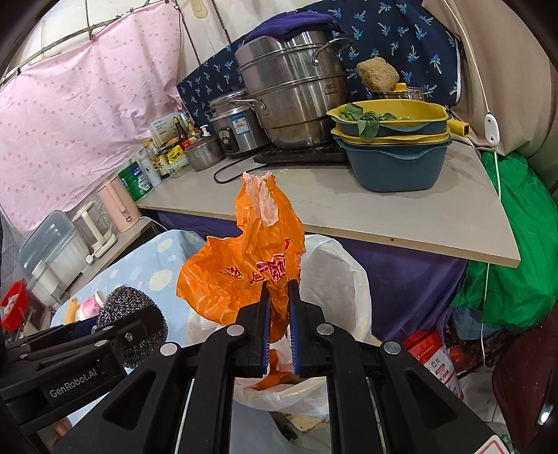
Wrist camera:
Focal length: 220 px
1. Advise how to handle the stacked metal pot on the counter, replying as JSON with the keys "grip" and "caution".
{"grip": "Hold it by the side handles and keep it level", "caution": "Check that it is not hot and that the stacked tiers are steady before lifting"}
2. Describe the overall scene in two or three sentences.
This is a cluttered indoor kitchen area with a counter holding metal pots, stacked basins and various bottles. Several cloths hang along the walls and under the counter. In the foreground, a black gripper holds a crumpled orange plastic wrapper above a bin lined with a white bag.
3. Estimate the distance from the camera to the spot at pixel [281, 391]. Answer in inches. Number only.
7
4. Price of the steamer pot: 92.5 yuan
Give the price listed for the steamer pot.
92.5 yuan
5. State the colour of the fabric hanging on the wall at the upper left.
The fabric is light pink.
